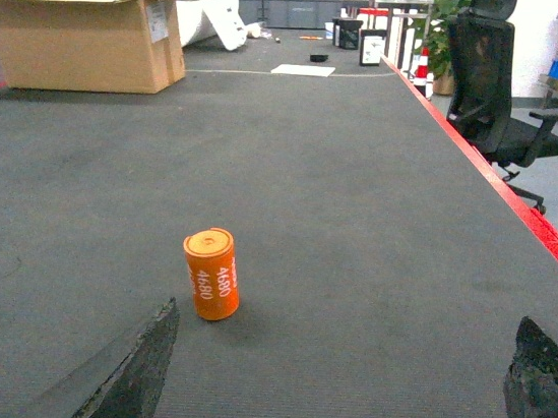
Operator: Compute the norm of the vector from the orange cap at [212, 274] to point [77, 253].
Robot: approx 229 mm
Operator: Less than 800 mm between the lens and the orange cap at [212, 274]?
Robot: Yes
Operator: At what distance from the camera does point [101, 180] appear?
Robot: It's about 692 mm away.
